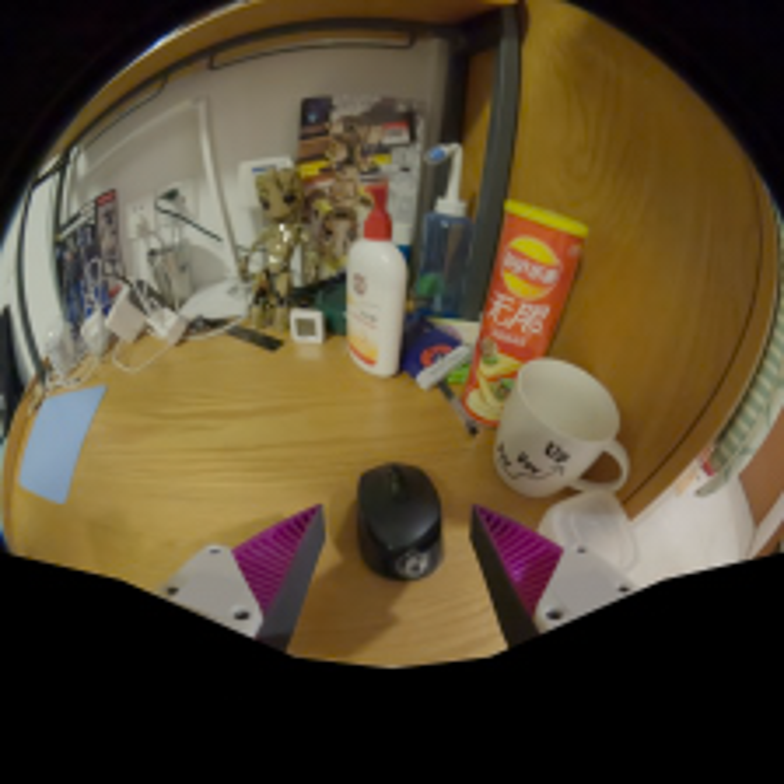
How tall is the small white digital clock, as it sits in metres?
I'd say 0.043 meters.
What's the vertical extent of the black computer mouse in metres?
I'd say 0.035 meters.
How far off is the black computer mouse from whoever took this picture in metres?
It's 0.204 meters away.
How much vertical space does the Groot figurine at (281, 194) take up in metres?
It's 0.213 meters tall.
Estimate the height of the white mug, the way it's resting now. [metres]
It stands 0.090 meters high.
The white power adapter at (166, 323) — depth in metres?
About 0.363 meters.
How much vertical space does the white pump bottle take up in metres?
It stands 0.169 meters high.
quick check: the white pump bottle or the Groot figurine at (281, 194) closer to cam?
Going with the white pump bottle.
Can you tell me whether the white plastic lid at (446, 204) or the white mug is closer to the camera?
The white mug is the nearer one.
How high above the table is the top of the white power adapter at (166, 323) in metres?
Its top is 0.043 meters up.
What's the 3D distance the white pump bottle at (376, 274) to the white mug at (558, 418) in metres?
Close to 0.218 meters.
